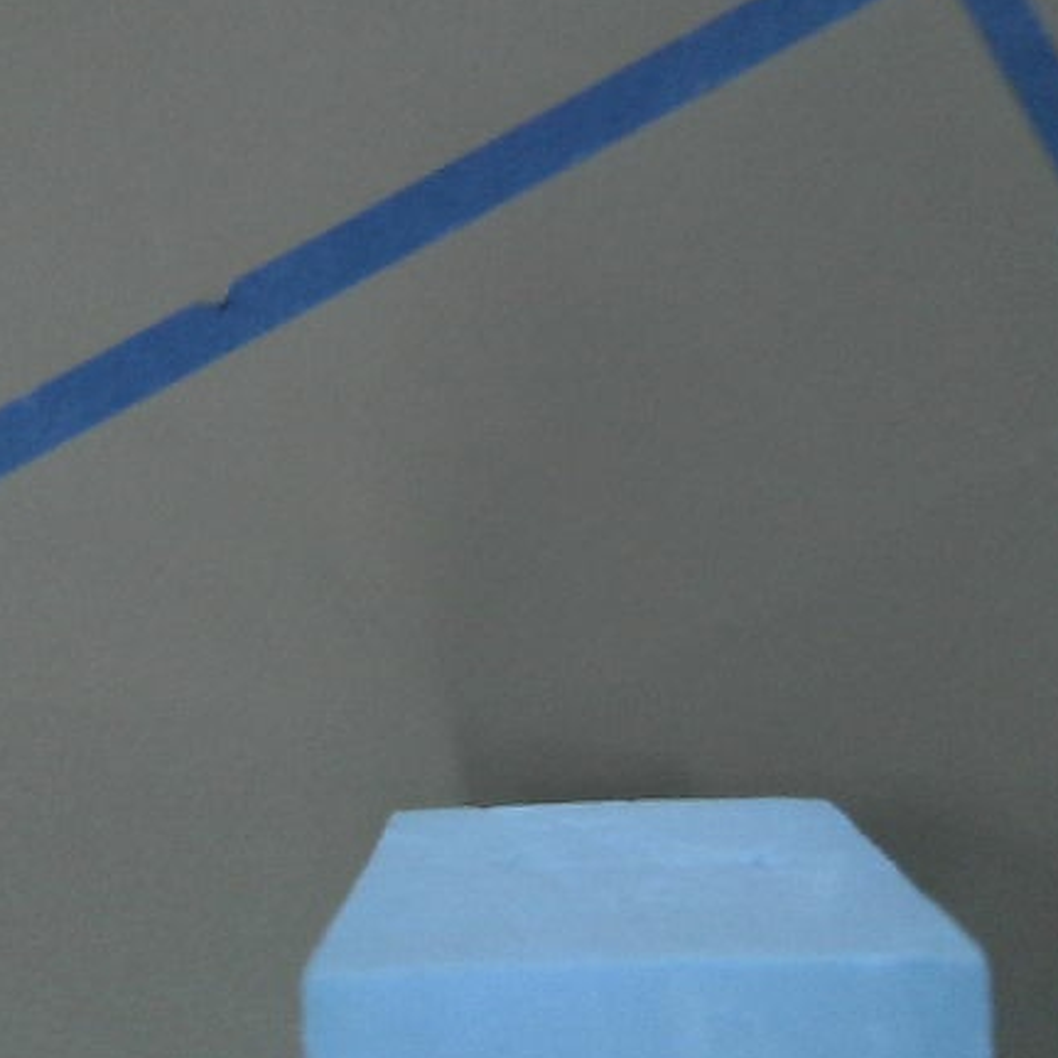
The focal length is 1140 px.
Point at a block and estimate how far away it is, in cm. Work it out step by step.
Position in the image: (641, 936)
Edges: (325, 934), (968, 934)
Size in pixels = 968 - 325 = 643 px
Actual size ≈ 6.2 cm
Depth = focal length * actual size / size in pixels = 1140 * 6.2 / 643 = 11.0 cm
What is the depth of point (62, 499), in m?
0.184
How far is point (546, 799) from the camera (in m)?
0.181
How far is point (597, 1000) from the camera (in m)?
0.102
